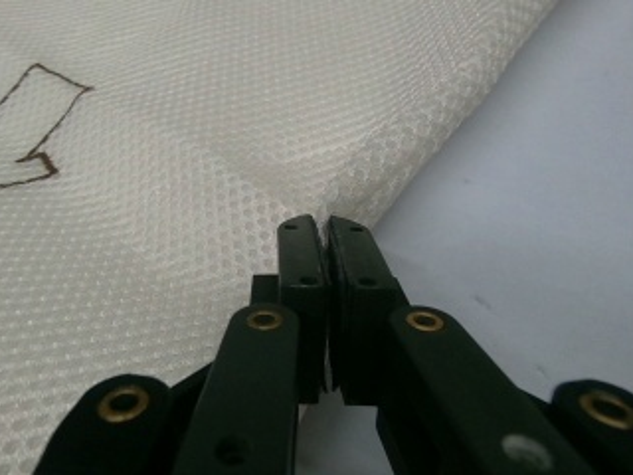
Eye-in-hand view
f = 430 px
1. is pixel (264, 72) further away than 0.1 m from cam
Yes.
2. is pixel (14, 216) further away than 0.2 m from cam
No.
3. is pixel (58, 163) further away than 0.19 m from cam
No.
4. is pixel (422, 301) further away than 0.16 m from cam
No.
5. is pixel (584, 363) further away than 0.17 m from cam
No.
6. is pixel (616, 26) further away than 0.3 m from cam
No.
